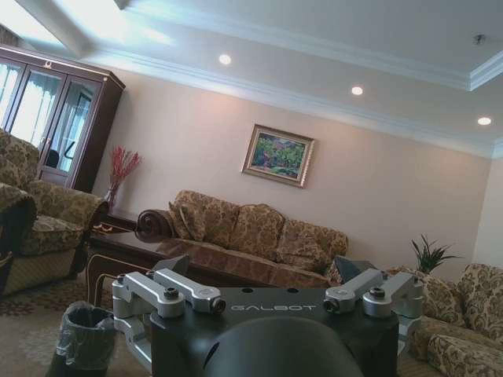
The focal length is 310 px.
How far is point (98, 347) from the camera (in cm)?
120.1
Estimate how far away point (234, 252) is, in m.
3.30
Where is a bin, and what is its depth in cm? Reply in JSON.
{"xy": [85, 337], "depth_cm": 117.6}
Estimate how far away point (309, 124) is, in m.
3.94
